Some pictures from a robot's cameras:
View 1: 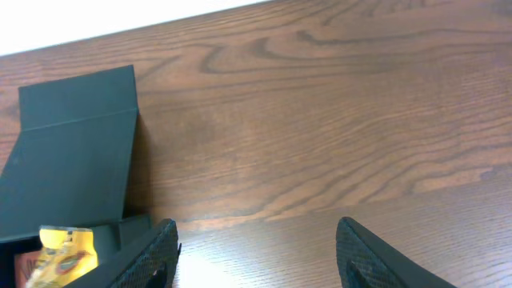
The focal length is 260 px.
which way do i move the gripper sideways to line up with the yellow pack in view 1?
left
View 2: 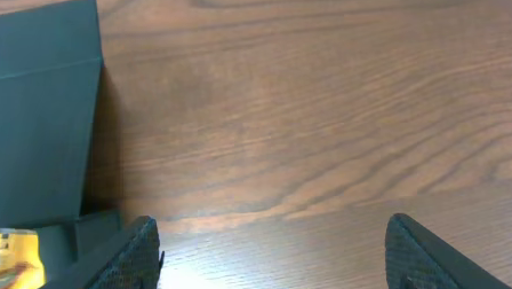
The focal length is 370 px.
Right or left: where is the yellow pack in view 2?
left
